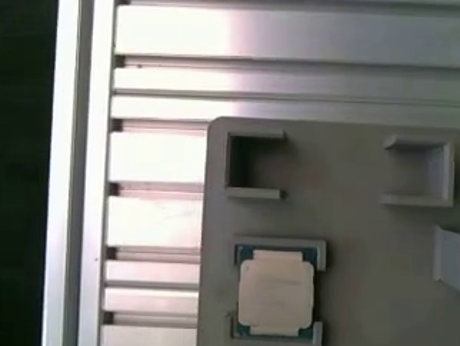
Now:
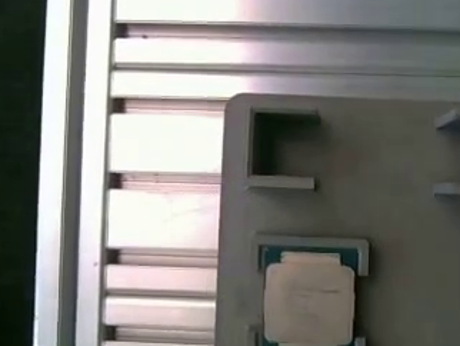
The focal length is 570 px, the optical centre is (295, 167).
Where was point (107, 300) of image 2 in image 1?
[106, 290]
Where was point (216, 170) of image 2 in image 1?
[200, 181]
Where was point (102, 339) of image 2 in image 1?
[101, 323]
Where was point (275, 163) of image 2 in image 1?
[250, 175]
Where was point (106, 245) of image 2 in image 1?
[105, 243]
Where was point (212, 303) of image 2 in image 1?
[195, 293]
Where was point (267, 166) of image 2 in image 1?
[243, 178]
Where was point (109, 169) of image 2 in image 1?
[108, 179]
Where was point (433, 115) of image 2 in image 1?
[382, 137]
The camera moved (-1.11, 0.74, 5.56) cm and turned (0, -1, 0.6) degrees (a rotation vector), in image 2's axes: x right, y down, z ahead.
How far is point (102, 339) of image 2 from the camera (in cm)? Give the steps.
Same point in image 1: (101, 323)
Lens distortion: small
Corrected for the turn = (101, 323) rotated by (0, 1, -0.6) degrees = (114, 324)
Disparity in y = 324 - 339 = -15 px
Pixels from centre = 324 - 167 = 157 px
Depth = (focal length * move down - pixels from centre * move ahead) / disparity = (570 * 0.74 - 157 * 5.56) / (-15) = (421.8 - 872.92) / (-15) = -451.12 / (-15) = 30.1 cm
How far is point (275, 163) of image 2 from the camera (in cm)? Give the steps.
Same point in image 1: (250, 175)
Lens distortion: small
Corrected for the turn = (250, 175) rotated by (0, 1, -0.6) degrees = (260, 175)
Disparity in x = 260 - 275 = -15 px
Pixels from centre = 260 - 295 = -35 px
Depth = (focal length * move right - pixels from centre * move ahead) / disparity = (570 * (-1.11) - (-35) * 5.56) / (-15) = (-632.7 - (-194.6)) / (-15) = -438.1 / (-15) = 29.2 cm
